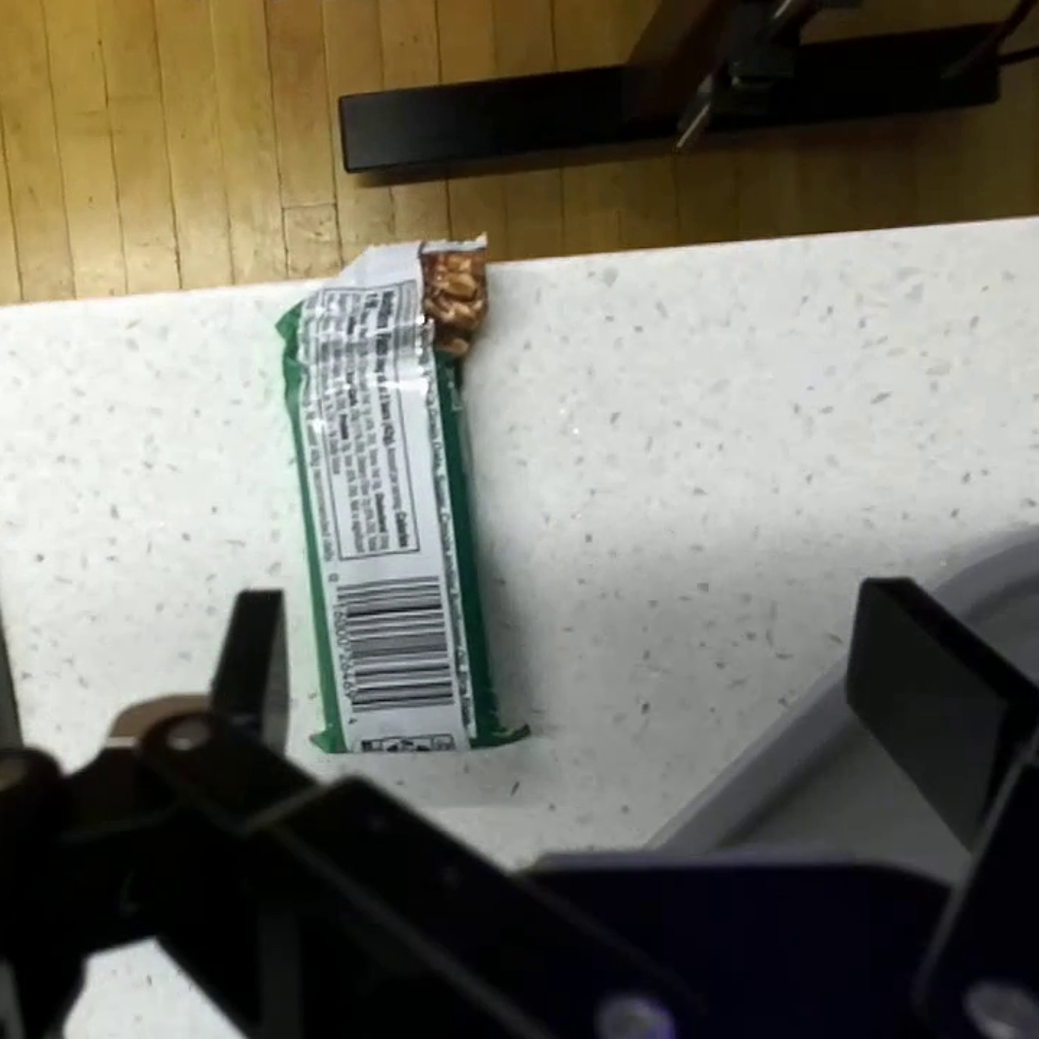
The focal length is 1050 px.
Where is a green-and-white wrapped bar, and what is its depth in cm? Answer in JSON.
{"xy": [384, 536], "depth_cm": 24.9}
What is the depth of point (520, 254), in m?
1.099
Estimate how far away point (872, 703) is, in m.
0.155
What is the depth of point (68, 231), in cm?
113.0
